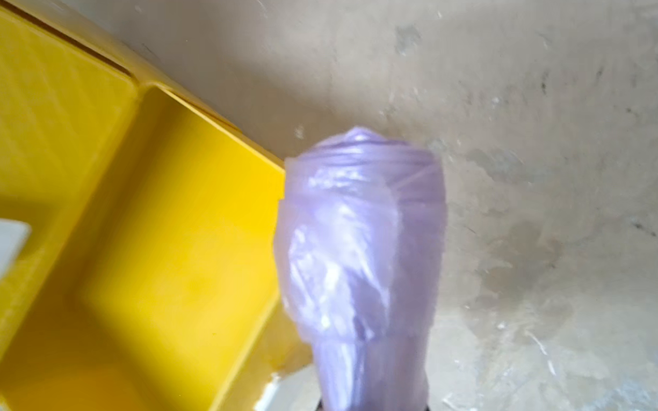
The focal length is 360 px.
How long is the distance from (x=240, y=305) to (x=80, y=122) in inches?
4.89

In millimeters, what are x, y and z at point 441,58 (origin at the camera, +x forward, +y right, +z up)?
(201, 65, 79)

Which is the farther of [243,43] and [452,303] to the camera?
[243,43]

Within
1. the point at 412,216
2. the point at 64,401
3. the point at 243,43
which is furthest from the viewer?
the point at 243,43

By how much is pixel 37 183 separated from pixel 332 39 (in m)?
0.172

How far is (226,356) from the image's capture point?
23.4 cm

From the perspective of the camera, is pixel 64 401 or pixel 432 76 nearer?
pixel 432 76

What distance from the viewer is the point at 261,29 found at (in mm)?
267

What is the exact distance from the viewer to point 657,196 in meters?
0.145

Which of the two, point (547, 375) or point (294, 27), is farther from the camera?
point (294, 27)

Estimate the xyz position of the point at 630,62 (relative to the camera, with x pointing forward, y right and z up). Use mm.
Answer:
(157, 145, 64)

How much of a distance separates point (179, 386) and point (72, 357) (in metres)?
0.075

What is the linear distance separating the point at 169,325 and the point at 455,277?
0.192 meters

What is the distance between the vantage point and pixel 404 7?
0.217 meters

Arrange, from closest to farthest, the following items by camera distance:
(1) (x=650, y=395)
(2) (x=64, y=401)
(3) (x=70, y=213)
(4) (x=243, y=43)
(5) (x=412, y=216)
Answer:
(5) (x=412, y=216)
(1) (x=650, y=395)
(3) (x=70, y=213)
(2) (x=64, y=401)
(4) (x=243, y=43)

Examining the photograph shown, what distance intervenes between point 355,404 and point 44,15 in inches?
7.24

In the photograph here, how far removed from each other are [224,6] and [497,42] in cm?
20.7

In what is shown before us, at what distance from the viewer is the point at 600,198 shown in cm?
15.5

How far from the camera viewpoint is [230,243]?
0.245m

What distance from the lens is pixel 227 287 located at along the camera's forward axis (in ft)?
0.792

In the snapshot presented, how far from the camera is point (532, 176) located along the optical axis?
16.9 cm

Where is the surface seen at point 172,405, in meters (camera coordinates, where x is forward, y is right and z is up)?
(0.247, -0.099, -0.120)

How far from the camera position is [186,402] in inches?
9.53
